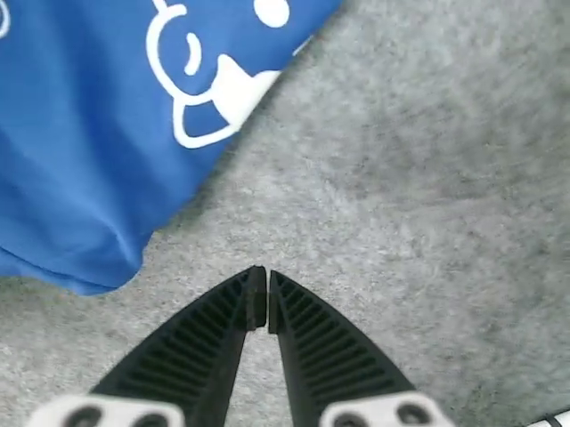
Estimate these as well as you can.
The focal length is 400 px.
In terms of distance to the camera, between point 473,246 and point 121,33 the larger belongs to point 473,246.
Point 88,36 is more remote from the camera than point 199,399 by 65 mm.
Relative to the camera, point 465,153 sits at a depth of 169 mm.
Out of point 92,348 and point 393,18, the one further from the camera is point 92,348.
